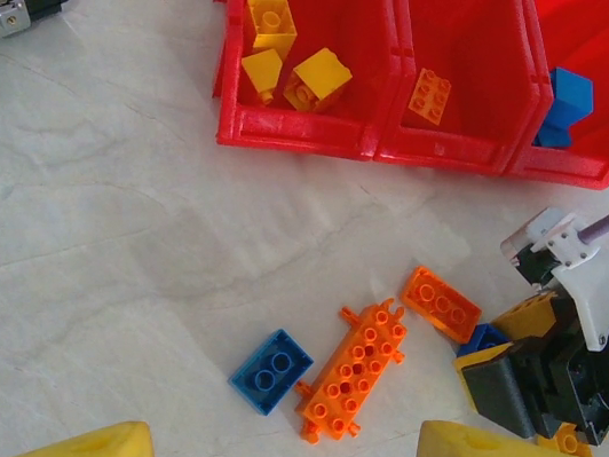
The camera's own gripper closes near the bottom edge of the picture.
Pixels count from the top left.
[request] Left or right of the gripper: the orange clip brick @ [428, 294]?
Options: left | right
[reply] right
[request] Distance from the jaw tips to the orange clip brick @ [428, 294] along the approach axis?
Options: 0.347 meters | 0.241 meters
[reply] 0.241 meters
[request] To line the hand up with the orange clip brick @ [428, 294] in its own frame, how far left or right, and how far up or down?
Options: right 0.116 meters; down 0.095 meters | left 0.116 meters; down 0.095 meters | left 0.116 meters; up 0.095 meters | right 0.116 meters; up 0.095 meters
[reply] right 0.116 meters; down 0.095 meters
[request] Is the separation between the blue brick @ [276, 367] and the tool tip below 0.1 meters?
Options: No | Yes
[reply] No
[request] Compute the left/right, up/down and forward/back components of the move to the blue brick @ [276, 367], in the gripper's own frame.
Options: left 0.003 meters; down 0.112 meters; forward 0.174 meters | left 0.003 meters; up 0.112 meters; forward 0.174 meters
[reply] left 0.003 meters; down 0.112 meters; forward 0.174 meters
